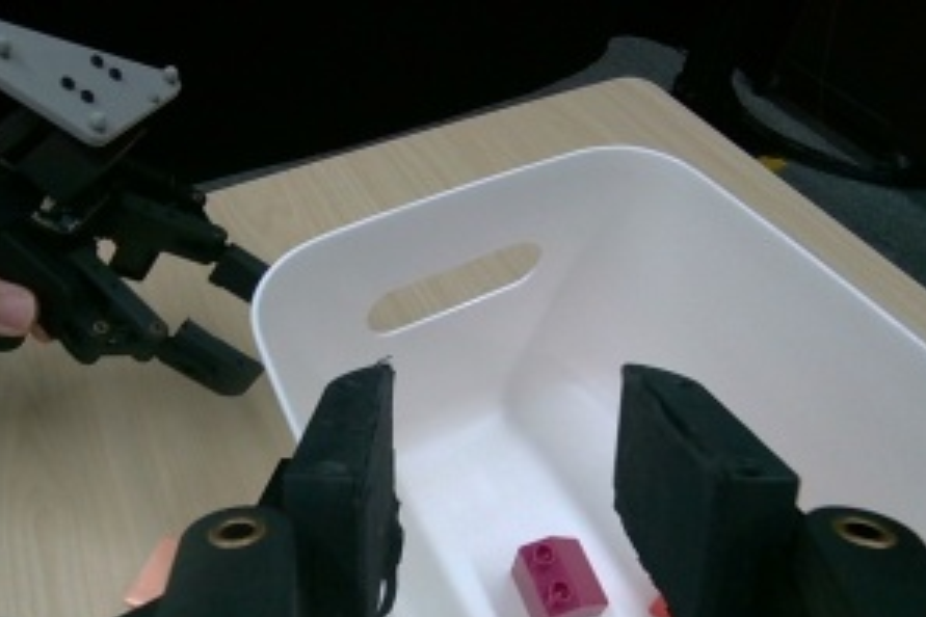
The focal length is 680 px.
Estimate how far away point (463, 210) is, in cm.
25.7
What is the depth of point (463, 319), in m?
0.304
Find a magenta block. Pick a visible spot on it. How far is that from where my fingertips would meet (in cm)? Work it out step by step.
Where the fingertips would meet: pixel (501, 413), depth ≈ 11.2 cm
Magenta block: pixel (556, 581), depth ≈ 27.5 cm
Forward = object depth − fingertip depth = 27.5 − 11.2 = 16.3 cm
Right of the fingertips ≈ 3.5 cm
Down from the fingertips ≈ 7.8 cm
Distance = √(forward² + right² + down²) = √(16.3² + 3.5² + 7.8²) = 18.4 cm
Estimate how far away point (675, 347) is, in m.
0.306
